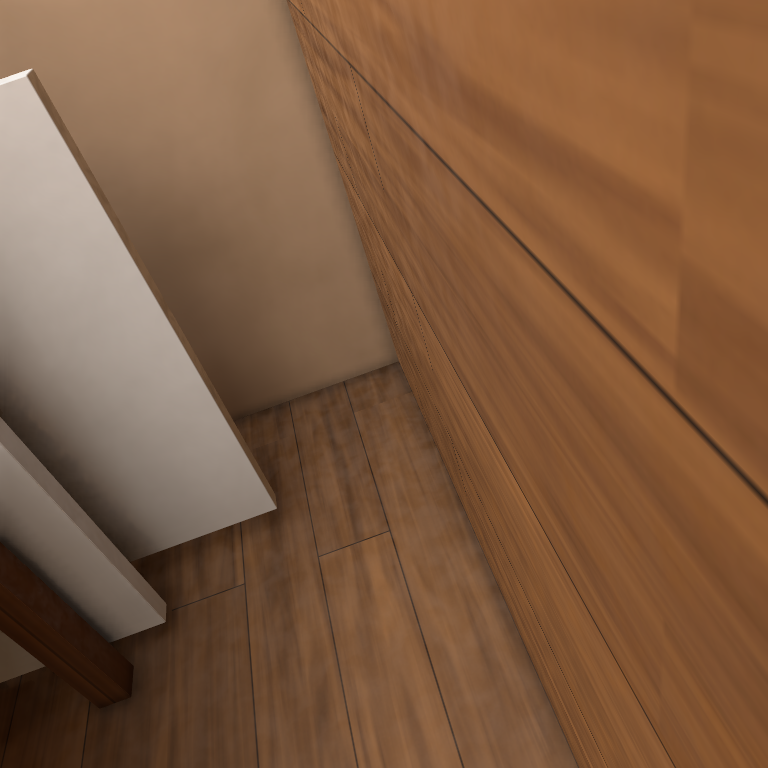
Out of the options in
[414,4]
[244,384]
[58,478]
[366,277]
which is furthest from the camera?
[244,384]

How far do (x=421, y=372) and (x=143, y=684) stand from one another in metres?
0.741

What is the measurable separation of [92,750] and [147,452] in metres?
0.500

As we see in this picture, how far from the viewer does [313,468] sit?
4.710ft

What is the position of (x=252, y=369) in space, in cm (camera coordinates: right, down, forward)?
(-31.9, -3.5, 155.7)

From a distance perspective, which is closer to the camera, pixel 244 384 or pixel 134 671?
pixel 134 671

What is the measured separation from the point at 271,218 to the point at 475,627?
89.2 centimetres

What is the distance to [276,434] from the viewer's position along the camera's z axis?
5.101 feet

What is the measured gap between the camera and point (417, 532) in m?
1.233

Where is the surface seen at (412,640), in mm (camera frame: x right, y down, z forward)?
(48, 429, 1072)

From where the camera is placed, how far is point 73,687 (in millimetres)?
1071

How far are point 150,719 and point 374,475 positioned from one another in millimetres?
601

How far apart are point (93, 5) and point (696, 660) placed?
1249 mm

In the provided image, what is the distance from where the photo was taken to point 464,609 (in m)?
1.090

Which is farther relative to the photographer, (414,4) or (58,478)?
(58,478)

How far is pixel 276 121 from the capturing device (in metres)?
1.236

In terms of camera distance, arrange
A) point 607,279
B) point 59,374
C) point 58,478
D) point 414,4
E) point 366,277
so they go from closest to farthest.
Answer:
point 607,279 → point 414,4 → point 59,374 → point 58,478 → point 366,277

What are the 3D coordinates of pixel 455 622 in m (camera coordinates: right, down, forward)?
(0.120, 0.400, 1.077)

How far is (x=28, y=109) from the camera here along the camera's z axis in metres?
0.784

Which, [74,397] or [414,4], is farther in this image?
[74,397]

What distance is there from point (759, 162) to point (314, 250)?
1.323 m

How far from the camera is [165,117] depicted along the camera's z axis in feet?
3.897

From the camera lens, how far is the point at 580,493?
364 mm
